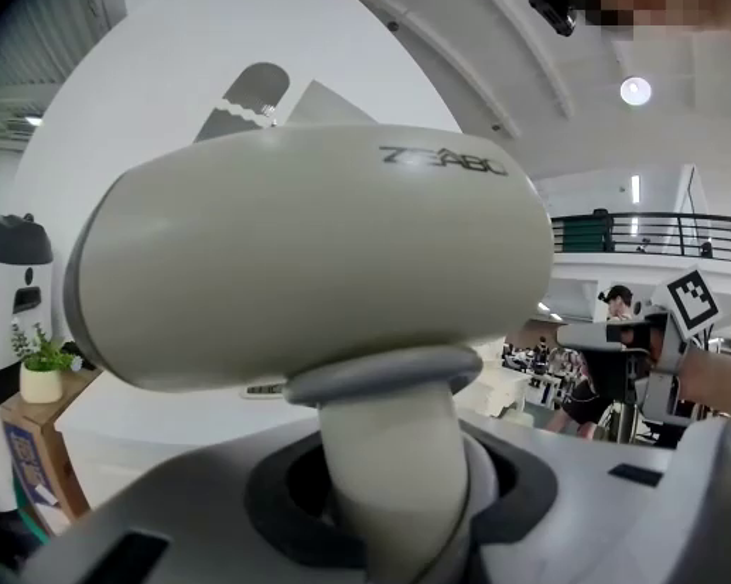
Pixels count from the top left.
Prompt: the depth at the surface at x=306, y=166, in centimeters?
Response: Maybe 5.4cm.

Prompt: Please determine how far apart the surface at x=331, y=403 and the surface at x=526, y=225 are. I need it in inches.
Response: Somewhere around 3.5in.

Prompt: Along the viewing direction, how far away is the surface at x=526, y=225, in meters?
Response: That's 0.060m.

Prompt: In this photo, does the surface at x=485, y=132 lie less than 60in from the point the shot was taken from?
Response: no

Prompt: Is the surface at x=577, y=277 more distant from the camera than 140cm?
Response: yes

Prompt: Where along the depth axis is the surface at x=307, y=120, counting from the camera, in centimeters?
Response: It's roughly 90.6cm from the lens.

